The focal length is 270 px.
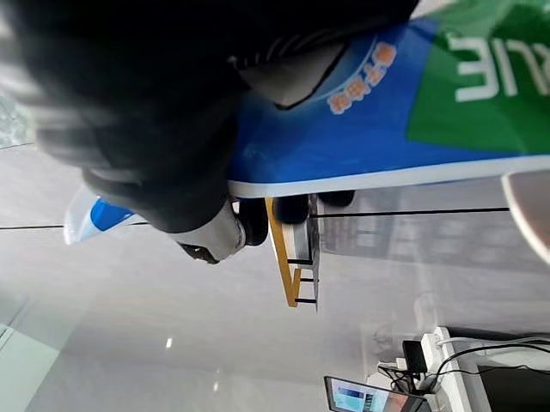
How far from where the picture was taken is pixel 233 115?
8.6cm

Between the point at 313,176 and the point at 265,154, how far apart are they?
1.8 cm

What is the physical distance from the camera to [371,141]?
0.080 m

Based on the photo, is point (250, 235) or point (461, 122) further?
point (250, 235)

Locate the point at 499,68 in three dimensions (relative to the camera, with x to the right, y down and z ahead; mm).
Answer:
(62, -39, 71)

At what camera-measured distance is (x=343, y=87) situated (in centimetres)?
8.4

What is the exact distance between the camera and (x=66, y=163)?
0.071 meters

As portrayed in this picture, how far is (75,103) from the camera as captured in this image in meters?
0.056

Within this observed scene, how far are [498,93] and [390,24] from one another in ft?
0.111

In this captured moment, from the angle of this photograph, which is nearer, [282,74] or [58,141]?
[58,141]

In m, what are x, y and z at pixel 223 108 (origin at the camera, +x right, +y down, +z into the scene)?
(-0.011, -0.032, 0.079)

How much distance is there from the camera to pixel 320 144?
0.285ft

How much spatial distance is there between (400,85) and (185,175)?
66 millimetres

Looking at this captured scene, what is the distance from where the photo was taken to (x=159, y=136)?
0.212ft

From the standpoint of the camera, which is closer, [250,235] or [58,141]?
[58,141]

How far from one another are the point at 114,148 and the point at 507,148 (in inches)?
3.81

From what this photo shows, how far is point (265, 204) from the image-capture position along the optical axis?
0.152 m
